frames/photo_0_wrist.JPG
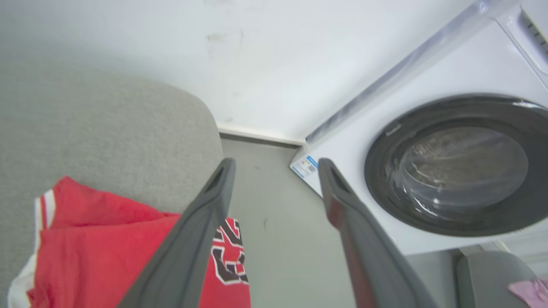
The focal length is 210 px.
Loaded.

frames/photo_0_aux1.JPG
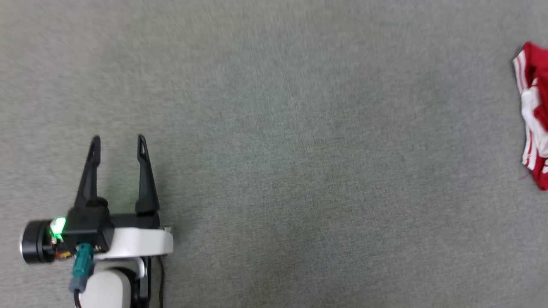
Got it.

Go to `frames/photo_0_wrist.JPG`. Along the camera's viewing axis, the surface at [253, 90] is 59.2 centimeters out.
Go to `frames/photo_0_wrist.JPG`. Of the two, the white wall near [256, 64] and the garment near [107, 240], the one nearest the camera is the garment.
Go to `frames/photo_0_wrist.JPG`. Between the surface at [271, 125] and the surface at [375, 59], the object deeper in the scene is the surface at [271, 125].
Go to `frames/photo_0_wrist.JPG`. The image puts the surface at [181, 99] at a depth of 34.3 centimeters.
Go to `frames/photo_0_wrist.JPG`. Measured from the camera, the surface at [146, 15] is 38.2 centimeters away.
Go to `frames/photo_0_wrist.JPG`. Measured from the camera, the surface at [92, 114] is 24.1 centimeters away.
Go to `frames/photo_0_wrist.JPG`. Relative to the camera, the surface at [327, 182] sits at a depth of 9.0 centimeters.
